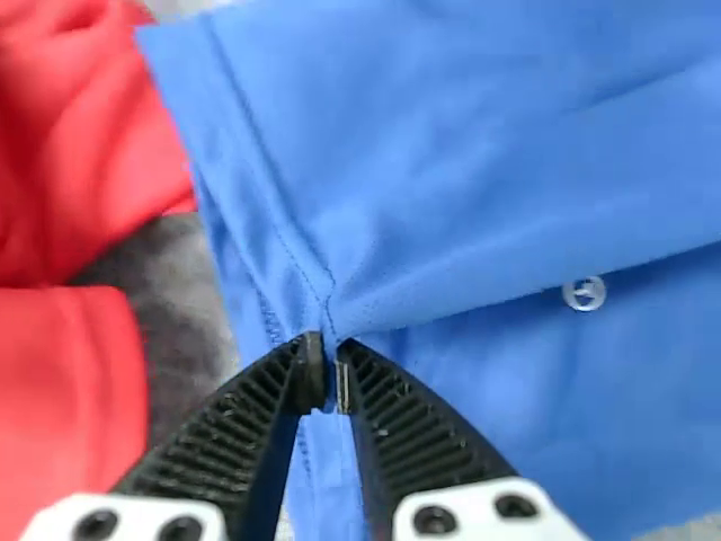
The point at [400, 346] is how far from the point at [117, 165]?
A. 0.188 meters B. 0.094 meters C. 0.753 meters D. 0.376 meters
B
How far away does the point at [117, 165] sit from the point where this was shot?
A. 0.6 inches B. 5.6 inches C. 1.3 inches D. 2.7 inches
B
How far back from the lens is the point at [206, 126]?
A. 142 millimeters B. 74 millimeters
A
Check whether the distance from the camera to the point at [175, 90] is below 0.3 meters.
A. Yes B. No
A
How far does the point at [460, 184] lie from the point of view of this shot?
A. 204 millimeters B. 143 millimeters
B
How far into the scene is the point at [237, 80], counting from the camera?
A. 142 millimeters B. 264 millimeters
A
